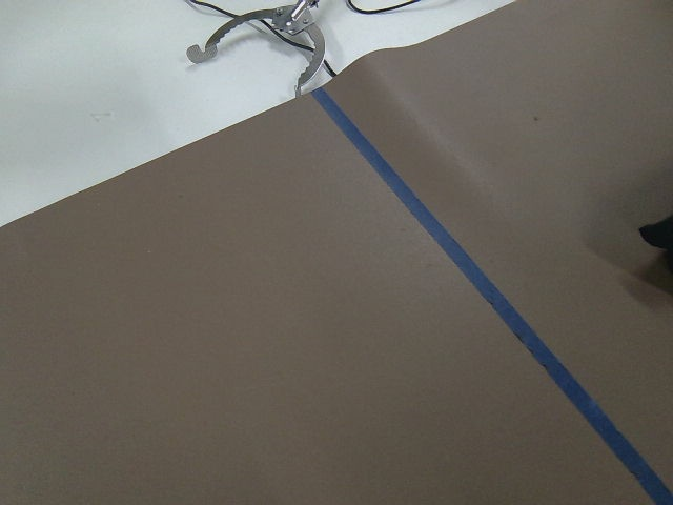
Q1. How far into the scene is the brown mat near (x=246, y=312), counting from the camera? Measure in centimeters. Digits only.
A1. 29

